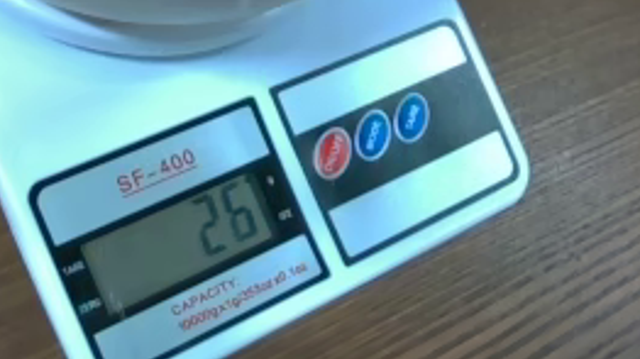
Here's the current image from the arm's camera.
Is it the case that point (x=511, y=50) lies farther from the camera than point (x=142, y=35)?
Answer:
yes
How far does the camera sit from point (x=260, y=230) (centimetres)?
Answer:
22.2 cm
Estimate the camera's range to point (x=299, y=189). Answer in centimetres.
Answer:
22.8 cm
